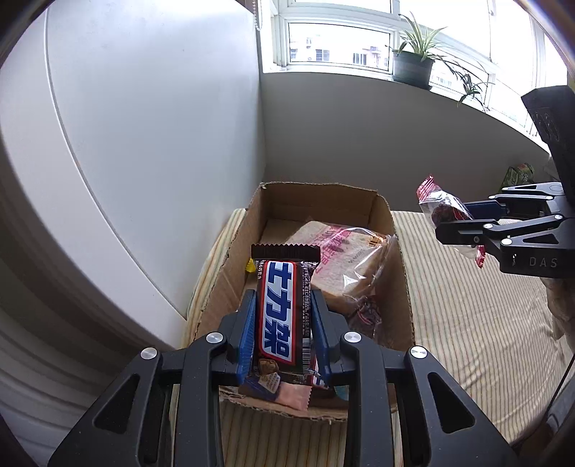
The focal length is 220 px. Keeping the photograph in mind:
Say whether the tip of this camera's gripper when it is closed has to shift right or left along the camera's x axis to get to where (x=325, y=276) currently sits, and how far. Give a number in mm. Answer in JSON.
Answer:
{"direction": "right", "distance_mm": 36}

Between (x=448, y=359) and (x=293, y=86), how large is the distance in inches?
27.70

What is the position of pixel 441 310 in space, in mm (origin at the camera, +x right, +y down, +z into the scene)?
(192, 88, 209)

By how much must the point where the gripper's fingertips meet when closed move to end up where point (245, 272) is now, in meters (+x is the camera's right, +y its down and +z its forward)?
(-0.043, 0.004, 0.117)

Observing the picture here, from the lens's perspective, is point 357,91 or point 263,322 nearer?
point 263,322

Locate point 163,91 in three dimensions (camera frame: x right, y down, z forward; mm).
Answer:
(-108, -133, 145)

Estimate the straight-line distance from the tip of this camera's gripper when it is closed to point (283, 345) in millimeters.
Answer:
38

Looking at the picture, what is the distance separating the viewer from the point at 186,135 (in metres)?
0.204

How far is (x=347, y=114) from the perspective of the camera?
0.581 meters

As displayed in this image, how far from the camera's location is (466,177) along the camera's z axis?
65.9 centimetres

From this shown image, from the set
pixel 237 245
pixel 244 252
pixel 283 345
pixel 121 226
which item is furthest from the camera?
pixel 244 252

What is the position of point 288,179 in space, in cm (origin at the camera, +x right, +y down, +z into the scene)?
(1.6, -21.2, 76.9)

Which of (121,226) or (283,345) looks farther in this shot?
(121,226)

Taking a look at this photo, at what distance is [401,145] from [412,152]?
0.054 metres

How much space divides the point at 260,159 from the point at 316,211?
369 mm

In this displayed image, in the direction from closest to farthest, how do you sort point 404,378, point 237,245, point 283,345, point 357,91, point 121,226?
point 404,378 → point 283,345 → point 121,226 → point 237,245 → point 357,91

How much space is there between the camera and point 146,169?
0.146 meters

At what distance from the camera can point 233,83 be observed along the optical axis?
1.065ft

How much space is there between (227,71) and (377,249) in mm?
359

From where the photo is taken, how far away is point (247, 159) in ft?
1.543

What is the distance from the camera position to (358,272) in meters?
0.181

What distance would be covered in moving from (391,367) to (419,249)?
264mm

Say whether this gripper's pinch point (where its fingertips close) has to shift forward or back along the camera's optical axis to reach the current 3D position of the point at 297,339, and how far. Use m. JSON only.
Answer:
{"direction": "back", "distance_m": 0.034}

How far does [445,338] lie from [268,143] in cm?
69.3

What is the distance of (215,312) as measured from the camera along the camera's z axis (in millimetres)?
178

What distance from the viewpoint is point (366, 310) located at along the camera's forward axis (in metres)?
0.182

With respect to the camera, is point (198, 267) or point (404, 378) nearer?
point (404, 378)
